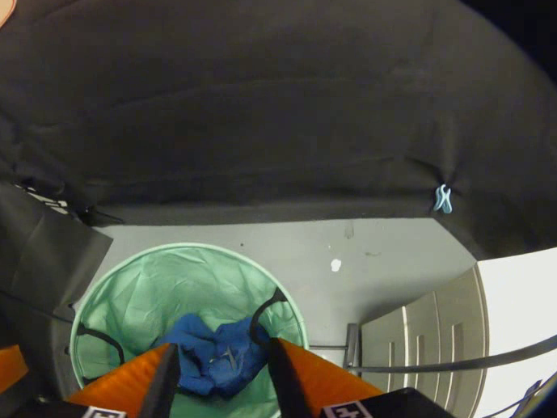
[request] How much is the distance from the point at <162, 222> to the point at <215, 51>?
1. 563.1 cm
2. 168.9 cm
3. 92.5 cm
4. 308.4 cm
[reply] 3.
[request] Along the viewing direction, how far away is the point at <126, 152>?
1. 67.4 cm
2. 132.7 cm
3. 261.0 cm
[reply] 1.
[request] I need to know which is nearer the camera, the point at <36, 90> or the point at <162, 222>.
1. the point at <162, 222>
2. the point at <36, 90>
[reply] 2.
